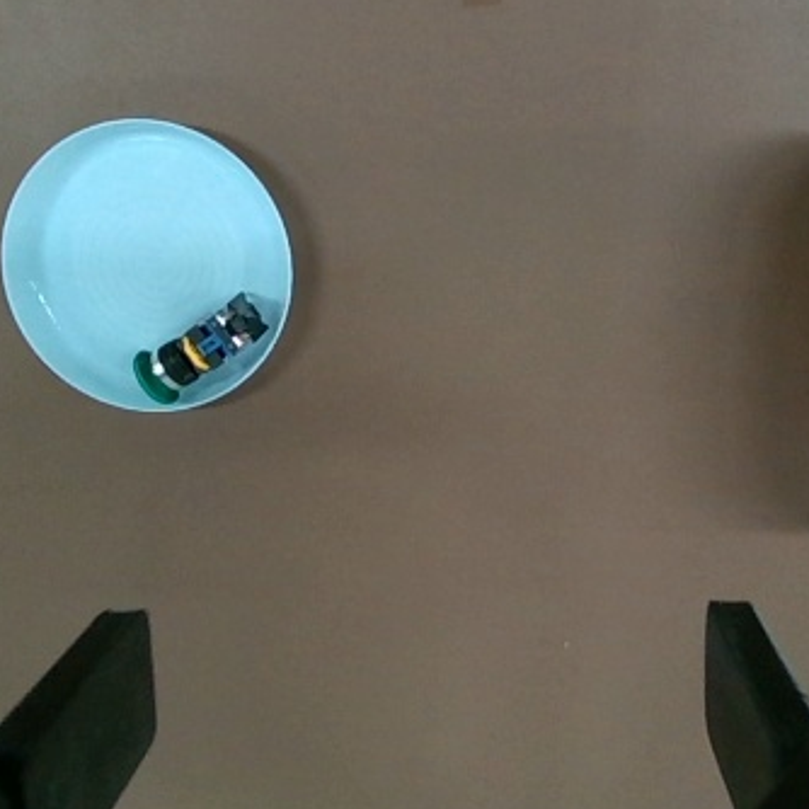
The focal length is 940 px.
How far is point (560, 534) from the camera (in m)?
0.62
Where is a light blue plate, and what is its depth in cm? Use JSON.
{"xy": [139, 221], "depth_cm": 59.7}
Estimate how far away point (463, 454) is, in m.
0.61
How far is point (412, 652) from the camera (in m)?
0.64
